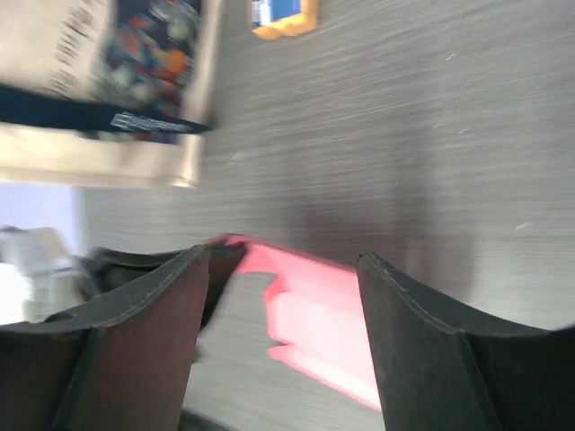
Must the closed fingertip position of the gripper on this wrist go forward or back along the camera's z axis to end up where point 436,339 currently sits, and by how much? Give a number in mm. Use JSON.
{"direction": "back", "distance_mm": 79}

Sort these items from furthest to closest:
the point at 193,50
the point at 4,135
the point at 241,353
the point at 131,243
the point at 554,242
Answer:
the point at 131,243, the point at 241,353, the point at 193,50, the point at 4,135, the point at 554,242

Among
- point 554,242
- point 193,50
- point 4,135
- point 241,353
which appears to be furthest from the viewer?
point 241,353

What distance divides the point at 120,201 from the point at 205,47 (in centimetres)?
29.9

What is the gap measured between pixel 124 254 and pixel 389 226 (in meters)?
0.23

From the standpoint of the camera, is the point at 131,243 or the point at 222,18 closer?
the point at 222,18

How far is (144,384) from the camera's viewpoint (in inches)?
3.26

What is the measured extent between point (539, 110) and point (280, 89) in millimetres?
244

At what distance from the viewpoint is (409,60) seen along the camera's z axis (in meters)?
0.31

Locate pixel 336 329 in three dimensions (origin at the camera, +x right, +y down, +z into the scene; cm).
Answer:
(5.1, 12.2, 37.4)

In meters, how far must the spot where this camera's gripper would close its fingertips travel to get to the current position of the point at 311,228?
0.24

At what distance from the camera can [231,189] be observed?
44.6cm

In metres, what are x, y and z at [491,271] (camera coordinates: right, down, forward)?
(0.170, 0.047, 0.292)

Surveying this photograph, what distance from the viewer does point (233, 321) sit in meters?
0.47

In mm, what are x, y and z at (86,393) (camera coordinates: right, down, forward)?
(-36, 32, 62)

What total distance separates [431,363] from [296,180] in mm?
327

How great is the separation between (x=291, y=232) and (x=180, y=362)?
29.5cm

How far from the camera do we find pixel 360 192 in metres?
0.35

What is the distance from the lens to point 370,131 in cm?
33.9

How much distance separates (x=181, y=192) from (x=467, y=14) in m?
0.39

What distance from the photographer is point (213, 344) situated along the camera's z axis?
0.49m

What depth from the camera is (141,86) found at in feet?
1.20

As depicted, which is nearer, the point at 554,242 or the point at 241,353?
the point at 554,242

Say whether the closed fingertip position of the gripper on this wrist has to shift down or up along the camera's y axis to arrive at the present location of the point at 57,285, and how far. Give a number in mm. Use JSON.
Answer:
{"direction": "down", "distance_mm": 19}

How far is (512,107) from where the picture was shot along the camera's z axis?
0.897ft

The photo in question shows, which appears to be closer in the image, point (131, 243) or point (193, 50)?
point (193, 50)

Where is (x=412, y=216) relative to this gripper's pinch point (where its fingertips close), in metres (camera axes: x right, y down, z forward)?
(0.117, -0.016, 0.175)
